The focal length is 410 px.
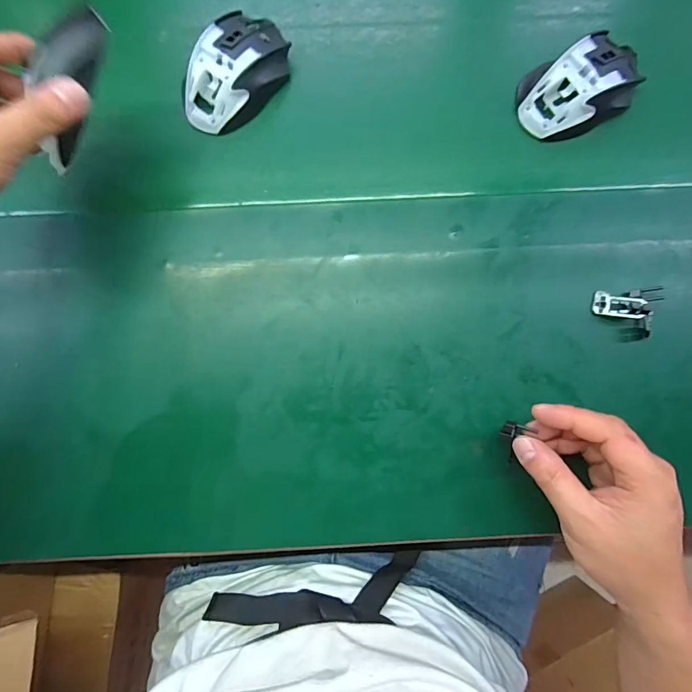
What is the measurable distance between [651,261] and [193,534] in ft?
1.52

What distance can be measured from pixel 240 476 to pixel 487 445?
0.707ft

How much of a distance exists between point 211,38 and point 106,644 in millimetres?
708

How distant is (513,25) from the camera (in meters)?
0.39

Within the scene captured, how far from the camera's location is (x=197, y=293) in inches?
14.32

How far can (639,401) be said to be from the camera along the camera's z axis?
355 mm

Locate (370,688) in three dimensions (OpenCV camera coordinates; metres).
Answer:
(0.017, 0.236, 0.282)

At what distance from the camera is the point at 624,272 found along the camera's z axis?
1.187 feet

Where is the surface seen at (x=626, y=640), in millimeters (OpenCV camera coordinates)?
(204, 214, 299)

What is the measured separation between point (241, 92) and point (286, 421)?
293 millimetres

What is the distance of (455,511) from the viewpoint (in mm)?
362

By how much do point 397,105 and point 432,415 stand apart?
0.29 meters

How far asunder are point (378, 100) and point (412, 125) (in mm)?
41

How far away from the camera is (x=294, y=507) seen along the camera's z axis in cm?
35.4

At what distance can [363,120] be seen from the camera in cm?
39.3

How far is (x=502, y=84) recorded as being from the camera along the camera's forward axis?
38.2cm

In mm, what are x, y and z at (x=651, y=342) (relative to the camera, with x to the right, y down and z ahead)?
(266, -3, 355)

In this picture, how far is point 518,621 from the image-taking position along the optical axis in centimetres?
43.9
